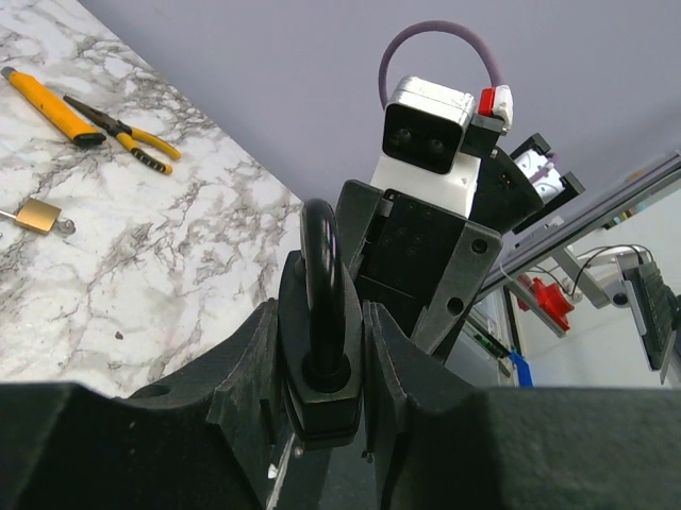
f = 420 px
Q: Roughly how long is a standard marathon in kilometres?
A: About 42 kilometres
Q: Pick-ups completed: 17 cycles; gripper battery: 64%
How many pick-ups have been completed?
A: 17 cycles
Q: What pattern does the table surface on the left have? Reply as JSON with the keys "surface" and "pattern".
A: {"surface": "table", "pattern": "white and grey marble veining"}
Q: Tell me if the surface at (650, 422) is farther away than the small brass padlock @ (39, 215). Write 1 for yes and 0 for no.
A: 0
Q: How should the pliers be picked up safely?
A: Grip them by the handles and keep clear of the pointed jaws.
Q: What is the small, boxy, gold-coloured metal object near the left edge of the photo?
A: It is a small brass padlock.
